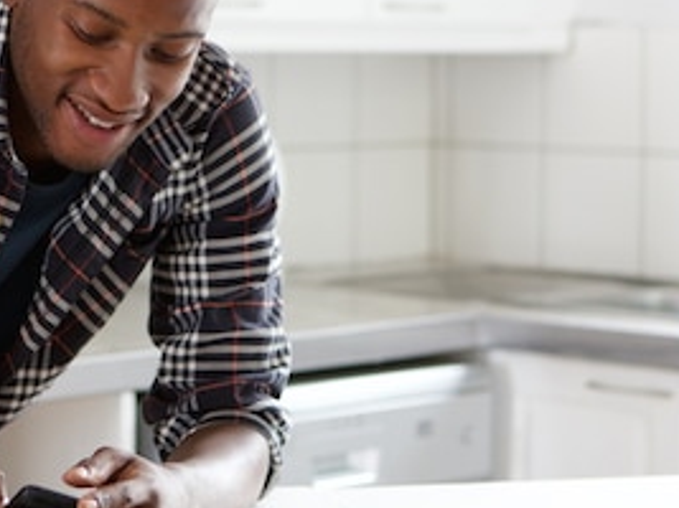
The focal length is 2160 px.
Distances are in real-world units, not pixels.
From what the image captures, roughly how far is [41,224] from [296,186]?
7.62 feet

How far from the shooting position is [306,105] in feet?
13.3

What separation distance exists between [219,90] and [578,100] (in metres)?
2.38

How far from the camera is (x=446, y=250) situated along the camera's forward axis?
4332 mm

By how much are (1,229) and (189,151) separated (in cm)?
17

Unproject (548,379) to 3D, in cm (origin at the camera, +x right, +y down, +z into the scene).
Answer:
(33, 20, 346)

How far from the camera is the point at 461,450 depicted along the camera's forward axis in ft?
11.3

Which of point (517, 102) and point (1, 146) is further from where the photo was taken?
point (517, 102)

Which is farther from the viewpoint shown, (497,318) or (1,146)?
(497,318)

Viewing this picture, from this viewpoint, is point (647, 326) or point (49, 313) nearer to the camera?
point (49, 313)

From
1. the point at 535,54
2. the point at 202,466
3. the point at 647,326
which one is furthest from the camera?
the point at 535,54

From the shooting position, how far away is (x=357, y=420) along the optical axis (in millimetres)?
3232

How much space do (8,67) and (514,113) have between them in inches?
102

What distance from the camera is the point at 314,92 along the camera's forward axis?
160 inches

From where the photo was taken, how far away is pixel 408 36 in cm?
374

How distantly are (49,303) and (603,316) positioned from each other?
71.8 inches

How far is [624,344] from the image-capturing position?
334cm

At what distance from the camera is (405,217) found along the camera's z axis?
168 inches

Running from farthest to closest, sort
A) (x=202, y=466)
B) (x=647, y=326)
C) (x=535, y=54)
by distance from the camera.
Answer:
(x=535, y=54) > (x=647, y=326) > (x=202, y=466)

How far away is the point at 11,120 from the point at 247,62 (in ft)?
7.49

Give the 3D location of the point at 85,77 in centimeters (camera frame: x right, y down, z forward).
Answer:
(-18, -13, 152)

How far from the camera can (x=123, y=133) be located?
1.55 metres

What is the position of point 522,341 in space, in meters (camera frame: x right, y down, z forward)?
(0.29, 0.14, 3.46)
